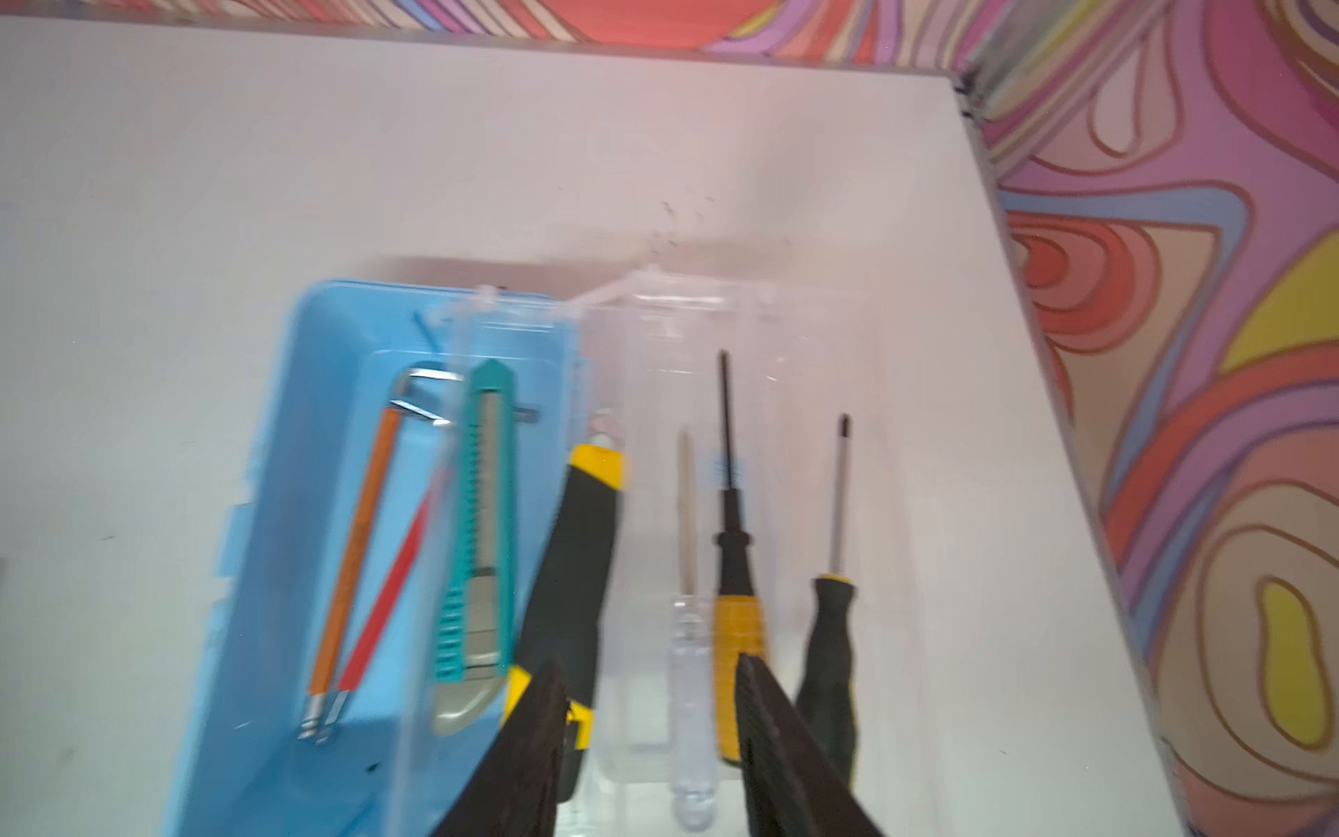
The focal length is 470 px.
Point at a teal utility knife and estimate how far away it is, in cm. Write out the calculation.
Pixel: (471, 646)
Edges: (453, 545), (514, 552)
Size in pixels = √((514 - 453)² + (552 - 545)²) = 61 px
Physical size ≈ 2.8 cm
Distance from the camera = focal length · physical size / size in pixels = 470 · 2.8 / 61 = 21.6 cm
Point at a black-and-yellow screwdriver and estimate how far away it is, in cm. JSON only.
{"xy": [825, 704], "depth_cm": 18.0}
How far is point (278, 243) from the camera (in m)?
0.342
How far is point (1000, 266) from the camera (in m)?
0.414
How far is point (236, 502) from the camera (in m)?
0.292
